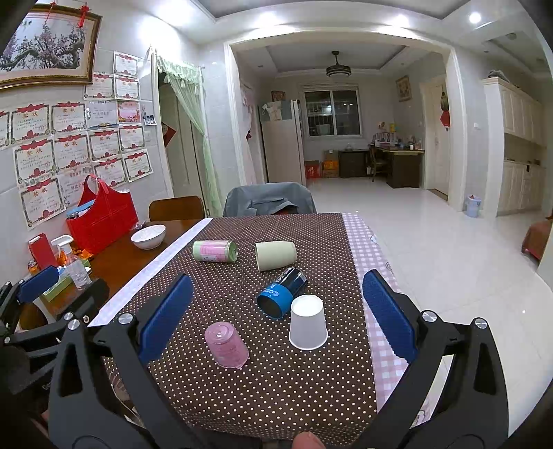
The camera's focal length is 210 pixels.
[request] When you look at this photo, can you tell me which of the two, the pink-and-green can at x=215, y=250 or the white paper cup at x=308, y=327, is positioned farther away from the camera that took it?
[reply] pink-and-green can
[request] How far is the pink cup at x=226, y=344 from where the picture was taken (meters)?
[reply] 0.283
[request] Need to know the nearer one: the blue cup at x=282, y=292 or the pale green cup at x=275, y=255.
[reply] blue cup
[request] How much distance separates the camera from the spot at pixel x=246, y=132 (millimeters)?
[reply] 2801
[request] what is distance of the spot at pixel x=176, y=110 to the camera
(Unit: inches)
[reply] 85.6
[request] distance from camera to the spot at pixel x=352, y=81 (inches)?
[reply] 163.8
